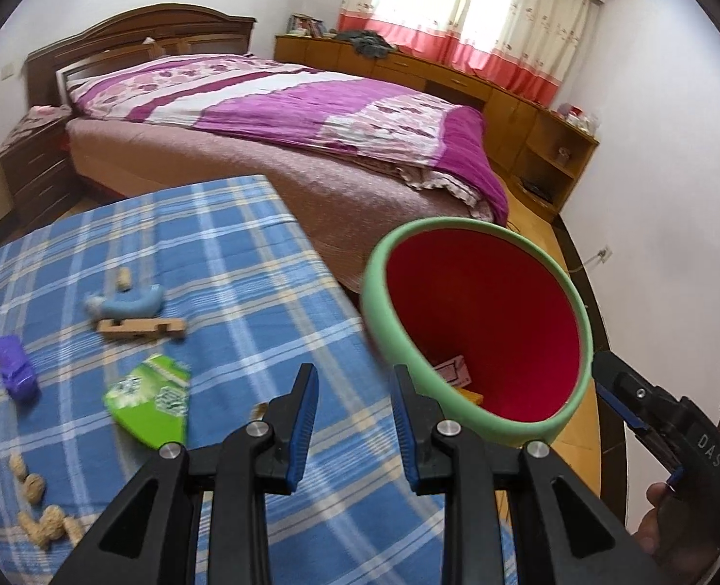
1. Determine whether the spot at x=218, y=99 is located at a distance greater than 500 mm from the camera.
(1) Yes (2) No
(1) Yes
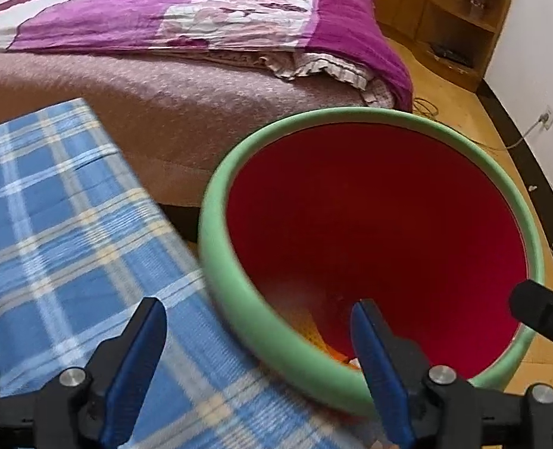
2. Determine whether the spot at x=322, y=50 is located at a distance greater than 240 mm from the camera.
(1) Yes (2) No
(1) Yes
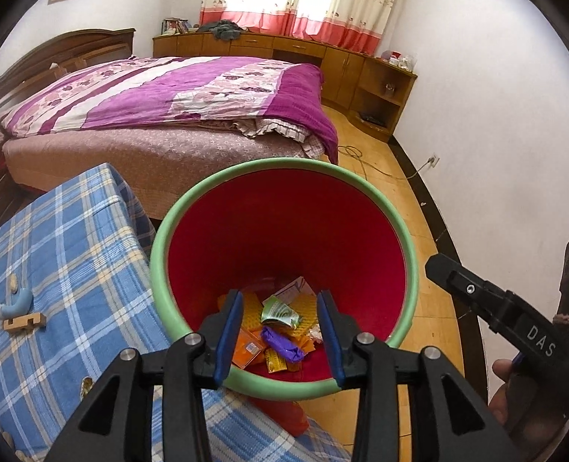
3. Determine whether the spot at x=442, y=246 is located at a distance greater than 800 mm from the camera.
(1) No (2) Yes
(2) Yes
